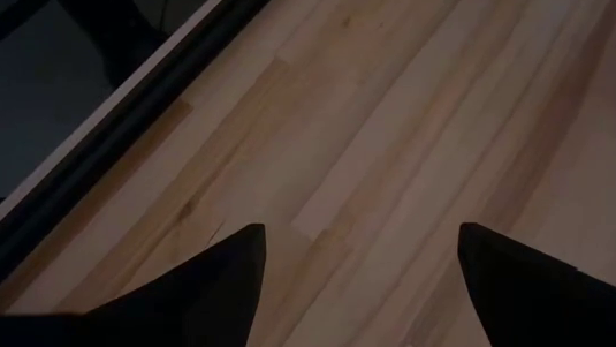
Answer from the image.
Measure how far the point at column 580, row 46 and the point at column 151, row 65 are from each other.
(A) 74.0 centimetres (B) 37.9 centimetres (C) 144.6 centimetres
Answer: B
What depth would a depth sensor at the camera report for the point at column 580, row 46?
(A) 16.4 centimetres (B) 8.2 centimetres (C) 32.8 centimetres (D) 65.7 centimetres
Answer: C
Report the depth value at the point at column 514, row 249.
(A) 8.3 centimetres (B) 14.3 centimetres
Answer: A
